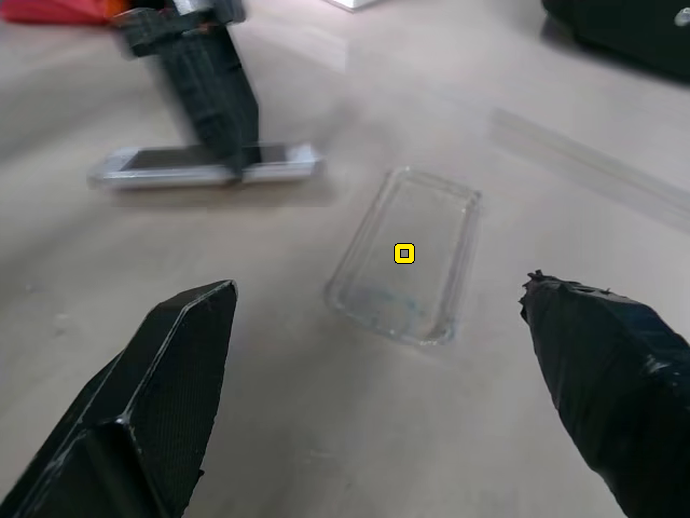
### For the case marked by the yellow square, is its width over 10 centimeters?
no

